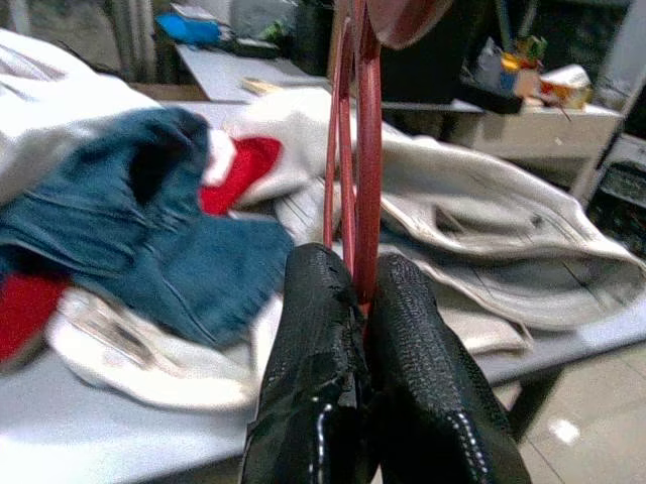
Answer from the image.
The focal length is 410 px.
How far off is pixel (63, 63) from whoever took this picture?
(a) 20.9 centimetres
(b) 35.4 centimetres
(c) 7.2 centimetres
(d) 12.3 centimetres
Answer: (b) 35.4 centimetres
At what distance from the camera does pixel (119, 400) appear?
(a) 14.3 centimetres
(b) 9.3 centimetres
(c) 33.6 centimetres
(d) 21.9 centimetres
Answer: (d) 21.9 centimetres
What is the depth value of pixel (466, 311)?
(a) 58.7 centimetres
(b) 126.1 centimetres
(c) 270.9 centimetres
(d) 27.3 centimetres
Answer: (d) 27.3 centimetres
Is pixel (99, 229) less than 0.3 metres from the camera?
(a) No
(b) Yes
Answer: (b) Yes
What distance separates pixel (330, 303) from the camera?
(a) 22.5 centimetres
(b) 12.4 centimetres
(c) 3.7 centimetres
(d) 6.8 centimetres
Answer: (d) 6.8 centimetres
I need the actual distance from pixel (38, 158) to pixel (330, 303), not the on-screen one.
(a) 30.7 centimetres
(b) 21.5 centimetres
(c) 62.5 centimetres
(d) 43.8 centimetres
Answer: (b) 21.5 centimetres
